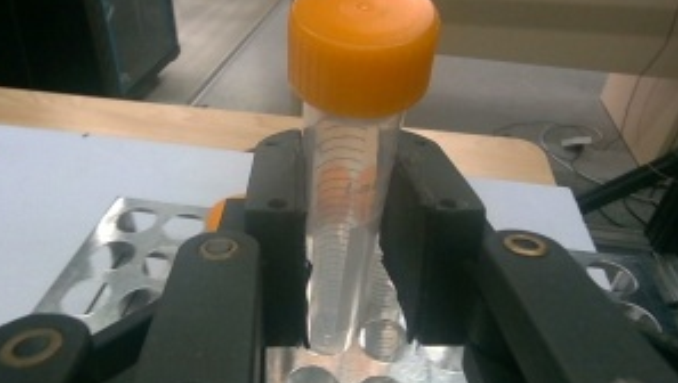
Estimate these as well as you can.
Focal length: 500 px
Prompt: What is the depth value of the spot at pixel x=33, y=215?
1) 333 millimetres
2) 2737 millimetres
3) 1356 millimetres
4) 672 millimetres
Response: 1

Prompt: What is the depth value of the spot at pixel x=156, y=33?
1) 1834 millimetres
2) 1154 millimetres
Response: 1

Prompt: What is the depth value of the spot at pixel x=49, y=135?
1) 1384 millimetres
2) 756 millimetres
3) 413 millimetres
4) 2534 millimetres
Response: 3

Prompt: What is the depth value of the spot at pixel x=138, y=276?
1) 103 millimetres
2) 198 millimetres
Response: 2

Prompt: What is the depth value of the spot at pixel x=580, y=94?
1) 2104 millimetres
2) 1191 millimetres
Response: 1

Prompt: What is the depth value of the spot at pixel x=208, y=55?
1) 1109 millimetres
2) 2254 millimetres
3) 545 millimetres
4) 268 millimetres
Response: 2

Prompt: Report the depth value at the spot at pixel x=49, y=233.
1) 465 millimetres
2) 677 millimetres
3) 319 millimetres
4) 219 millimetres
Response: 3

